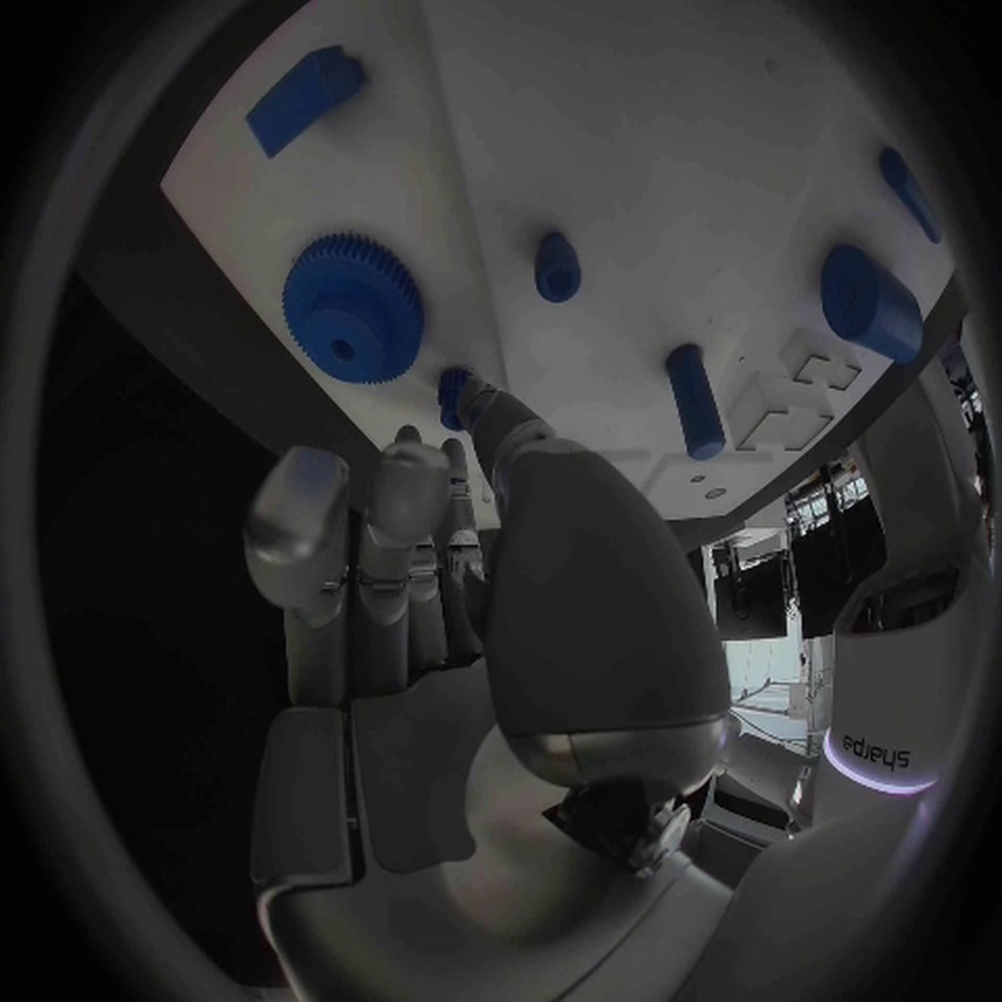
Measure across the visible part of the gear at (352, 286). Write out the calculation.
True span ≈ 5.2 cm
Edges: (352, 234), (352, 383)
Apparent span = 383 − 234 = 149 px
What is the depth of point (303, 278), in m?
0.077
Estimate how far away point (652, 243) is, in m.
0.065
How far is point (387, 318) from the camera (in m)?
0.096
